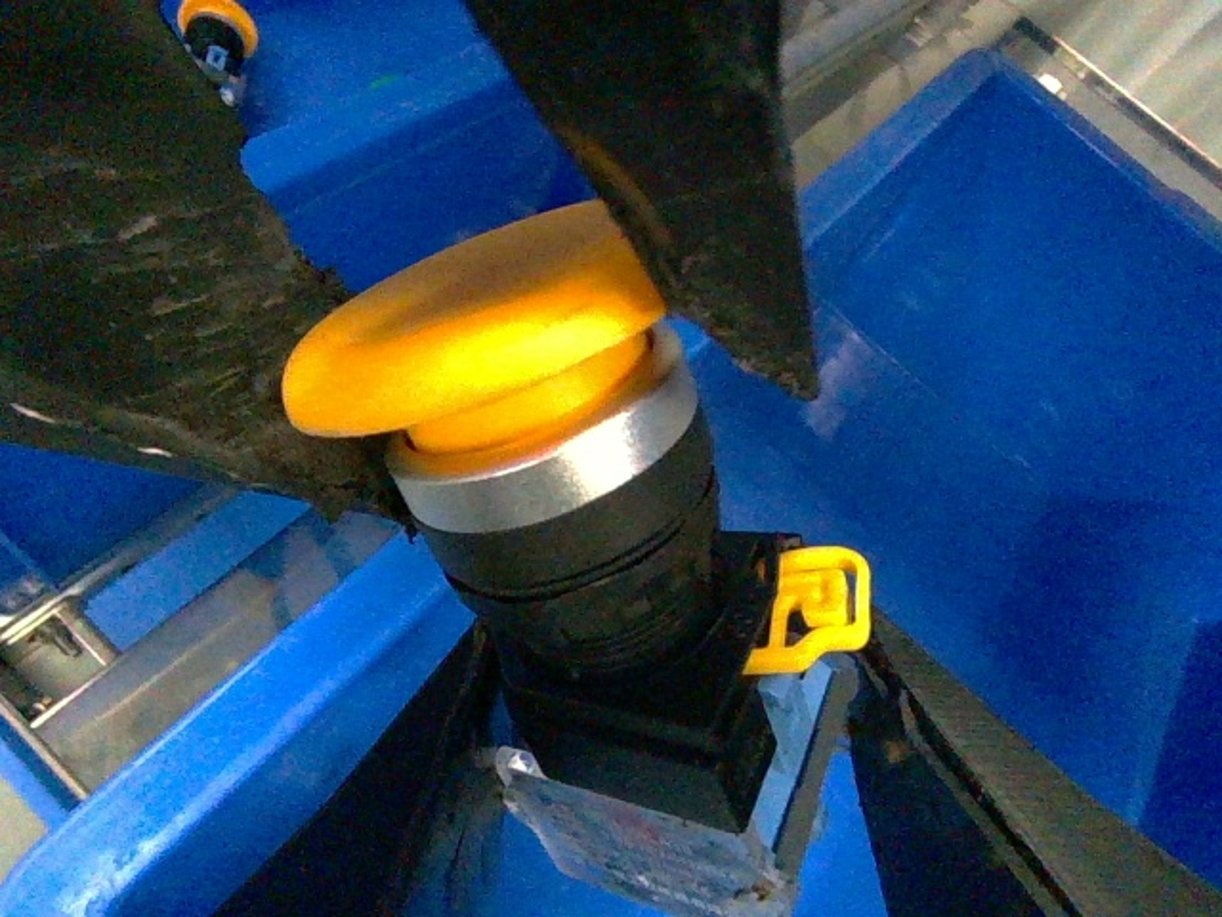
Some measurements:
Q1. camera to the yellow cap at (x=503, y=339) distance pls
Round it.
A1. About 2 in from the camera.

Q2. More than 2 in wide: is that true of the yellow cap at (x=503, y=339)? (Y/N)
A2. N

